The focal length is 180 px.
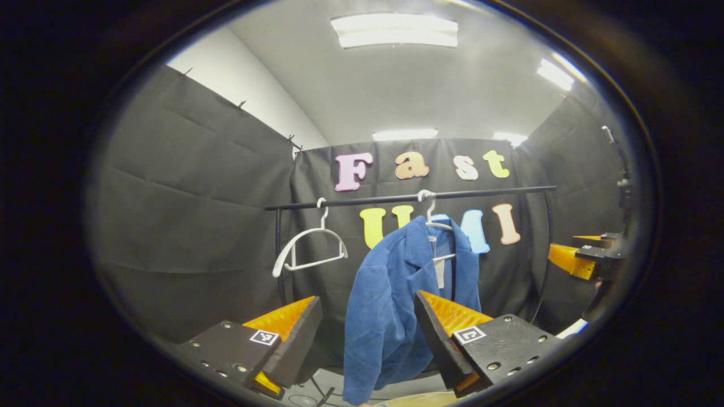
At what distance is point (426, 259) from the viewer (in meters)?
0.34

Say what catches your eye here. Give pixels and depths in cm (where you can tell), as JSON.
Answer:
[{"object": "empty white hanger", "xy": [308, 249]}, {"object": "black rail", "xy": [406, 198], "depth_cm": 47.1}, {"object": "blue corduroy jacket", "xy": [389, 306], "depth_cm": 26.2}]

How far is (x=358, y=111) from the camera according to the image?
2310 mm

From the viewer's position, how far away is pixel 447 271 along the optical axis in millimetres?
436

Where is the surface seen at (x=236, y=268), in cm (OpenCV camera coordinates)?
(-61.6, 35.3, 68.3)

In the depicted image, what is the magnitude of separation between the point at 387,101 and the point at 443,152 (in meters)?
1.48

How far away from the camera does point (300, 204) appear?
537 millimetres

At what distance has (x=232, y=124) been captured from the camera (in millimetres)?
790

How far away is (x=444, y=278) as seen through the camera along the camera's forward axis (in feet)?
1.41

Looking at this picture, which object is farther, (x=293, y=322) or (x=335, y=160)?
(x=335, y=160)

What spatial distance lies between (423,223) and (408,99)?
2.41 metres

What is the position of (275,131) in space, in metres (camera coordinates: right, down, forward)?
(-0.683, -0.666, 1.208)

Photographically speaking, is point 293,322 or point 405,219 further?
point 405,219

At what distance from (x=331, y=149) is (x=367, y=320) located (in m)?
1.39

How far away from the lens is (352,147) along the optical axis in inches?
54.22

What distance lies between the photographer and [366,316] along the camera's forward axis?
0.25m

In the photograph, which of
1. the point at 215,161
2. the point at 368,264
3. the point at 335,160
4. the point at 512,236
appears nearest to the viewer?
the point at 368,264

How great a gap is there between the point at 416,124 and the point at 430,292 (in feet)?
9.79
